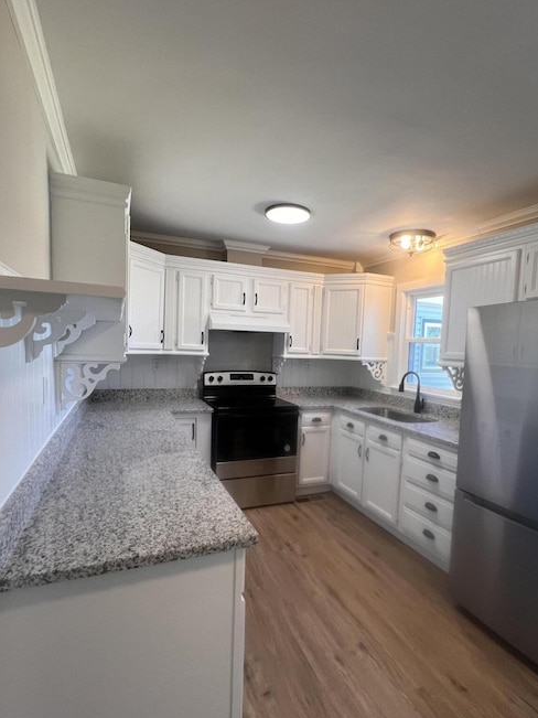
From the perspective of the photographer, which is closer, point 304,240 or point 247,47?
point 247,47

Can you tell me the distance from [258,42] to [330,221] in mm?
1675

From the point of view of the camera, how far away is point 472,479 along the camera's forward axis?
77.2 inches

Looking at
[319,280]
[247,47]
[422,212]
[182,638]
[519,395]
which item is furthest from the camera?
[319,280]

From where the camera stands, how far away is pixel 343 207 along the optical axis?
2.56m

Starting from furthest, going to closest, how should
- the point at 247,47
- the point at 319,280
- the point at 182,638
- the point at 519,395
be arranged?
1. the point at 319,280
2. the point at 519,395
3. the point at 247,47
4. the point at 182,638

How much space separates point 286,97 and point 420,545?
277cm

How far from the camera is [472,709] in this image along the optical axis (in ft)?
4.67

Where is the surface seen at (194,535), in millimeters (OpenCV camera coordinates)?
(-206, 497, 1022)

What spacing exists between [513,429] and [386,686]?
1.30 m

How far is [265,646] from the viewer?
1733 mm

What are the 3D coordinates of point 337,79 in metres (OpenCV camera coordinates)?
(0.25, -0.98, 1.38)

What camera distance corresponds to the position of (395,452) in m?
2.82

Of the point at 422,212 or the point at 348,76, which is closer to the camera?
the point at 348,76

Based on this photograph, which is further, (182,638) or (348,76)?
(348,76)

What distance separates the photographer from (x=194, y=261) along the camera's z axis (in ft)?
10.7

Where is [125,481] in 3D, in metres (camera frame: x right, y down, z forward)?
(-0.56, 0.48, 1.44)

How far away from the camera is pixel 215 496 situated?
131cm

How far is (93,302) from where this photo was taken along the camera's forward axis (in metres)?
1.01

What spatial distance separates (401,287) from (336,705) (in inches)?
126

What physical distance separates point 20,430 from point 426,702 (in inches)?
74.1

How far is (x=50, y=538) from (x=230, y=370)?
2.76 m

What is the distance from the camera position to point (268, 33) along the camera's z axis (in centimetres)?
120
